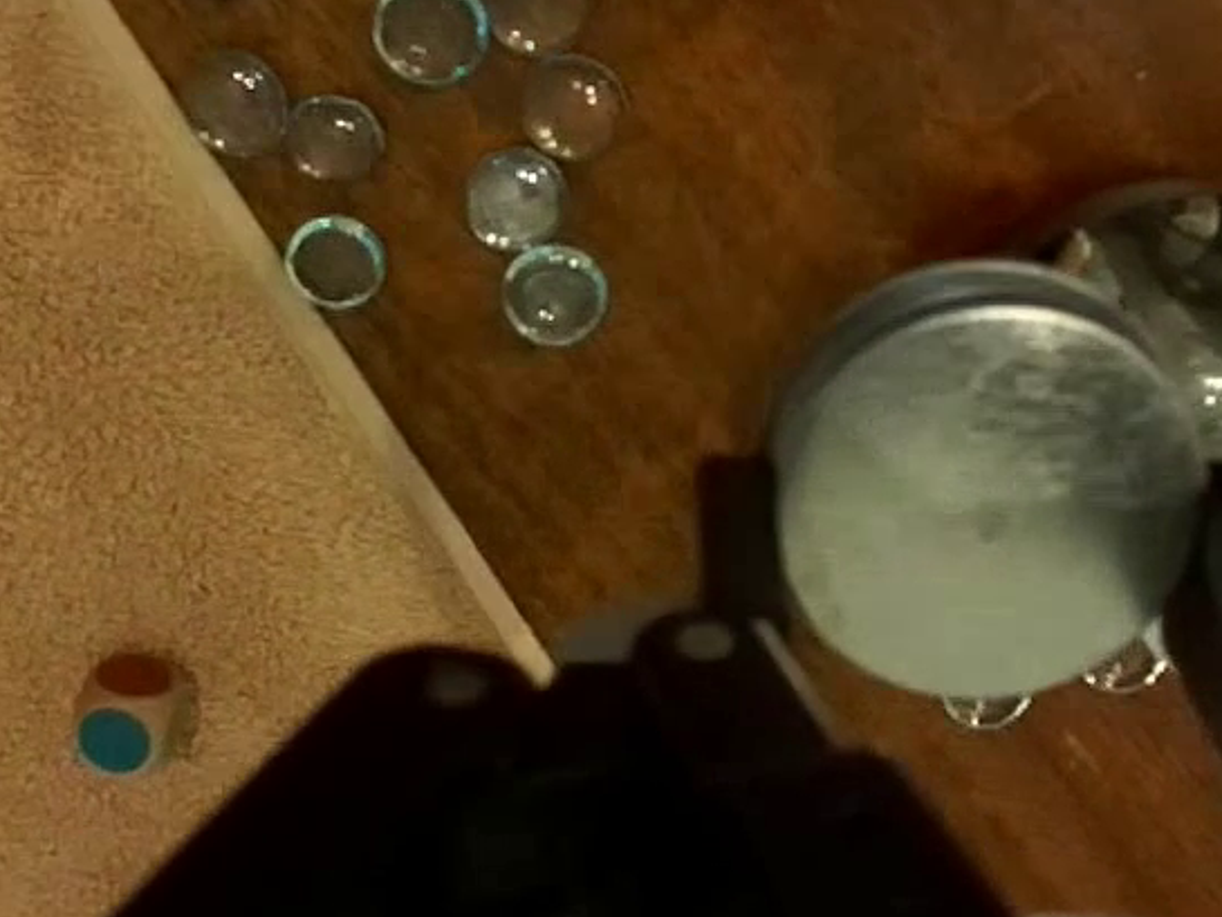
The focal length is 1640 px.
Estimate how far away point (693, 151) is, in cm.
31.8
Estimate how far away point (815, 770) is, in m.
0.102
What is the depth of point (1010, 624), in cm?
16.6
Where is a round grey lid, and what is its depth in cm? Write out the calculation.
Location: (980, 438)
Opposite edges: (965, 263), (1012, 694)
Apparent size = sqrt((1012 - 965)^2 + (694 - 263)^2) = 434 px
Actual size: about 4.4 cm
Depth = focal length * actual size / apparent size = 1640 * 4.4 / 434 = 16.6 cm
